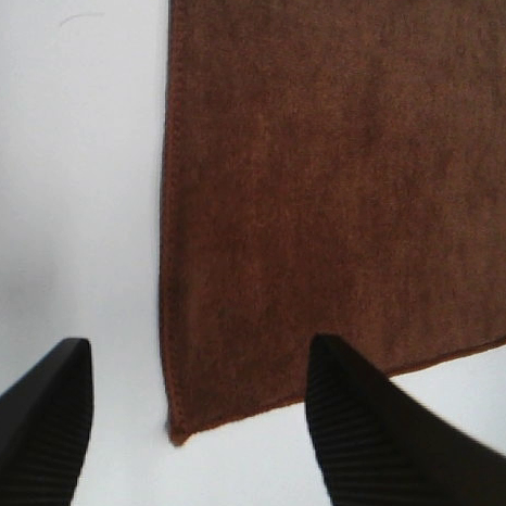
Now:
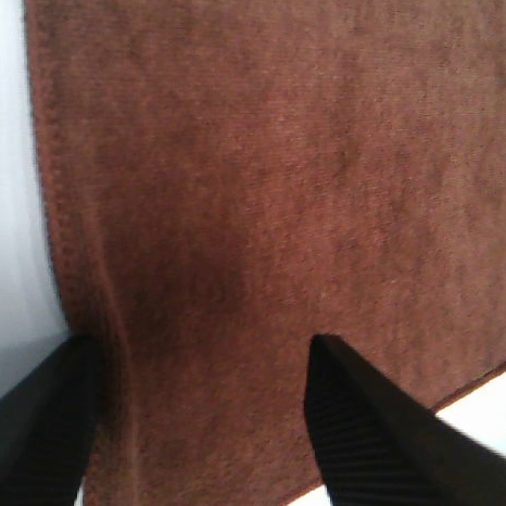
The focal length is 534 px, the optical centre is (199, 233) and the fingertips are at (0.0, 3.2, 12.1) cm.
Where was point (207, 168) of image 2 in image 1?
[272, 122]
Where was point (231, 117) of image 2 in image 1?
[291, 89]
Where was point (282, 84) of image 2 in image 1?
[327, 71]
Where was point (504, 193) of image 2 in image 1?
[499, 192]
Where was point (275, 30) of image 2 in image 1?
[323, 33]
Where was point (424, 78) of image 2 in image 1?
[432, 86]
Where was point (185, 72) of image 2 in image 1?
[262, 51]
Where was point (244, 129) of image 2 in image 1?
[299, 99]
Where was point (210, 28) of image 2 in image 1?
[280, 25]
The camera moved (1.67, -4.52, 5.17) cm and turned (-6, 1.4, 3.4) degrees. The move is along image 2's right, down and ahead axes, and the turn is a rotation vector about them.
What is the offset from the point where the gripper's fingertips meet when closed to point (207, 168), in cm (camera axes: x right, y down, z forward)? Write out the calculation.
Match in image 1: (272, 122)
Lens distortion: small
With the camera's turn undone = (272, 122) rotated by (6, -1.4, -3.4) degrees = (252, 59)
Shift in y = 59 - 168 = -109 px
Pixels from centre = 59 - 233 = -174 px
Depth = (focal length × move down - pixels from centre × move ahead) / shift = (534 × (-4.52) - (-174) × 5.17) / (-109) = (-2413.68 - (-899.58)) / (-109) = -1514.1 / (-109) = 13.9 cm
Right of the camera = (x - centre x) × depth / focal length = (207 - 199) × 13.9 / 534 = 0.2 cm
Down from the camera = (y - centre y) × depth / focal length = (168 - 233) × 13.9 / 534 = -1.7 cm
Offset = (right, down, depth) - fingertips = (0.2, -1.7, 13.9) - (0.0, 3.2, 12.1) = (0.2, -4.9, 1.8) cm
If I closed now, would that point be between the fingertips? no
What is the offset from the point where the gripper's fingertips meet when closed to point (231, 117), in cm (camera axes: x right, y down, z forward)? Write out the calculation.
Match in image 1: (291, 89)
Lens distortion: small
With the camera's turn undone = (291, 89) rotated by (6, -1.4, -3.4) degrees = (270, 23)
Shift in y = 23 - 117 = -94 px
Pixels from centre = 23 - 233 = -210 px
Depth = (focal length × move down - pixels from centre × move ahead) / shift = (534 × (-4.52) - (-210) × 5.17) / (-94) = (-2413.68 - (-1085.7)) / (-94) = -1327.98 / (-94) = 14.1 cm
Right of the camera = (x - centre x) × depth / focal length = (231 - 199) × 14.1 / 534 = 0.8 cm
Down from the camera = (y - centre y) × depth / focal length = (117 - 233) × 14.1 / 534 = -3.1 cm
Offset = (right, down, depth) - fingertips = (0.8, -3.1, 14.1) - (0.0, 3.2, 12.1) = (0.8, -6.3, 2.0) cm
If I closed now, would that point be between the fingertips? no
